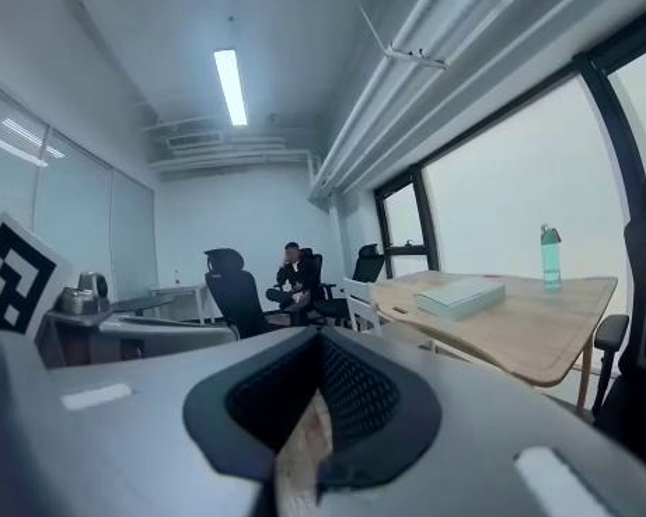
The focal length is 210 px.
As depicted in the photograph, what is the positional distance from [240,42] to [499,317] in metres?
2.792

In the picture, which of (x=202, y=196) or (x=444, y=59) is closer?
(x=444, y=59)

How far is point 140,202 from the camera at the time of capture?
244.1 cm

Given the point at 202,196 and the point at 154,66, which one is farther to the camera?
the point at 202,196

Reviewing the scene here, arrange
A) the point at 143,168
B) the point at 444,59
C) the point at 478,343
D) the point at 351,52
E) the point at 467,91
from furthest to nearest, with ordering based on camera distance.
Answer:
the point at 143,168 > the point at 351,52 > the point at 467,91 > the point at 444,59 > the point at 478,343

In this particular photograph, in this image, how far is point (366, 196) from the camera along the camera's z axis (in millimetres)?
2778

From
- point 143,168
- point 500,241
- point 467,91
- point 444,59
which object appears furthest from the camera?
point 143,168

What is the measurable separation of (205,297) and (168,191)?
1.875m

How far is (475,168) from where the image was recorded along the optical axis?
131.3 centimetres

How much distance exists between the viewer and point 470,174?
1379 mm

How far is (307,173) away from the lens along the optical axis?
3.528m

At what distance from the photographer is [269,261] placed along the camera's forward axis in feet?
10.962

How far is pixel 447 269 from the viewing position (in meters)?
1.873

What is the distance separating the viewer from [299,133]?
311.8 cm

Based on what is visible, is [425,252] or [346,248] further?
[346,248]

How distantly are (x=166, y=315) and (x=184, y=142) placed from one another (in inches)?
109.38

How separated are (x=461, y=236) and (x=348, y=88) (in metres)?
2.157

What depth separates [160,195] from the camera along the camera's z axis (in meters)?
2.908

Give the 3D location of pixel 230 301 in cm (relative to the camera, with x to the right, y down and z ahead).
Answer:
(-58.2, 28.8, 129.1)

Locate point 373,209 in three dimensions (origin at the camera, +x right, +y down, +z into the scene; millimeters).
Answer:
(698, -663, 2797)

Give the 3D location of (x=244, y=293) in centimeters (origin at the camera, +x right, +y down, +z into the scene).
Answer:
(-47.2, 22.1, 124.9)

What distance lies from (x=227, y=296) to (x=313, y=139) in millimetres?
3062

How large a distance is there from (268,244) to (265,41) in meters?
2.745
